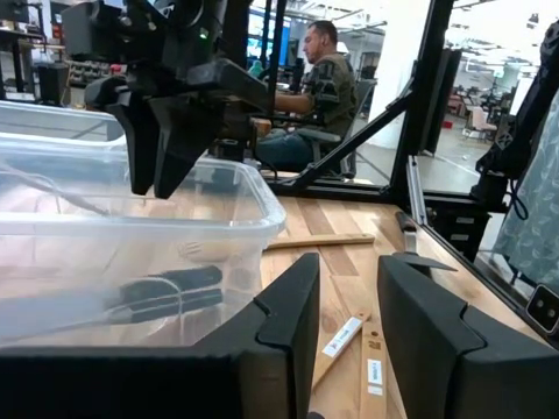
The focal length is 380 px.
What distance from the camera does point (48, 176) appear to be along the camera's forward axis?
14.32 inches

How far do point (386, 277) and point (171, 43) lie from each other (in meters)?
0.28

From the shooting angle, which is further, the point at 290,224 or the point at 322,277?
the point at 290,224

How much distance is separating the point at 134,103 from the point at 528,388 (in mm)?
340

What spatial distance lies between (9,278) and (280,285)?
19.9 centimetres

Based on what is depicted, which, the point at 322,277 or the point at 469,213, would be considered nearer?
the point at 322,277

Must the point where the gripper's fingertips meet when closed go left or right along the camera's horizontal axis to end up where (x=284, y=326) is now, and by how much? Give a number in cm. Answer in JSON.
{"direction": "left", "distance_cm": 2.1}

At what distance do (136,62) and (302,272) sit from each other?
273 millimetres

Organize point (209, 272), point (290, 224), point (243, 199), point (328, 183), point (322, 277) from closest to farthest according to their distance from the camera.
point (209, 272), point (243, 199), point (322, 277), point (290, 224), point (328, 183)

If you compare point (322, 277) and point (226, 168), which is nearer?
point (226, 168)

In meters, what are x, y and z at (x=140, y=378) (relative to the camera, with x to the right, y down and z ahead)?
(-0.013, 0.016, 0.036)

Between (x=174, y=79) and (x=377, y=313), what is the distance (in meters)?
0.35

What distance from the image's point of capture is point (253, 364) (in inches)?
1.60

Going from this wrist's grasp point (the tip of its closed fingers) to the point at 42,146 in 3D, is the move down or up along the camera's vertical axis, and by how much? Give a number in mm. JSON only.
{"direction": "up", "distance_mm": 77}

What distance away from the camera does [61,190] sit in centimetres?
36.8

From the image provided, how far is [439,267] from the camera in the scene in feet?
1.93

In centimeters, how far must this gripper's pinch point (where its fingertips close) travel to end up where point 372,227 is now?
68.0

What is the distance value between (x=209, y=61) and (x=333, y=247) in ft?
1.35

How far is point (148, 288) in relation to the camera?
0.829 ft

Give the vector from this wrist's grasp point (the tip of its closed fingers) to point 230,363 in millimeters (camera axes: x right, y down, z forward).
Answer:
(-26, -6, -72)

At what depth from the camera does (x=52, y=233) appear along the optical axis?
21.1 cm

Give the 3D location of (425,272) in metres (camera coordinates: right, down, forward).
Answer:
(0.238, 0.103, 0.591)

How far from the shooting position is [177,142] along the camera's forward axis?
31.2cm

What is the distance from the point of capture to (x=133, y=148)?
0.33 meters

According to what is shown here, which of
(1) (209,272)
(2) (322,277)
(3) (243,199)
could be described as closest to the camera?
(1) (209,272)

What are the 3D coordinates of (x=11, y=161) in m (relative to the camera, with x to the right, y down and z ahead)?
(-0.237, -0.043, 0.359)

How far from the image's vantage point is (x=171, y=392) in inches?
1.44
